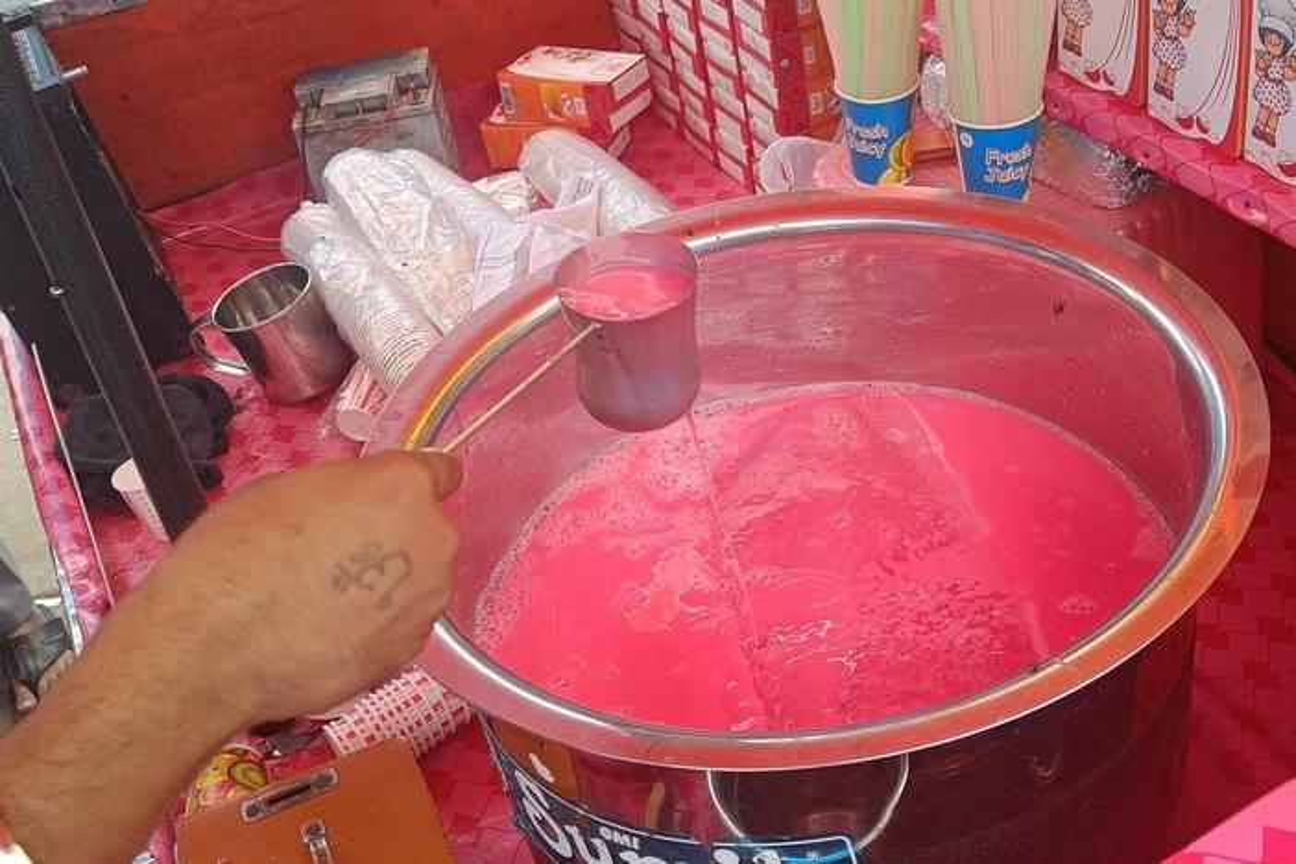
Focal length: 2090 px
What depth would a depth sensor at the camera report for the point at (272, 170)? 2.74 m
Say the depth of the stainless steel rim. 1.20 m
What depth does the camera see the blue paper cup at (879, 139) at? 1.74 m
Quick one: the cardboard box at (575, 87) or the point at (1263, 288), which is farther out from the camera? the cardboard box at (575, 87)
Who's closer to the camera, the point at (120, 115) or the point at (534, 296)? the point at (534, 296)
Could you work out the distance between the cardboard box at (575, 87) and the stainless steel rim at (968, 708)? 1.52 m
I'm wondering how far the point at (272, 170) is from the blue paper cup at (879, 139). 1.22 m
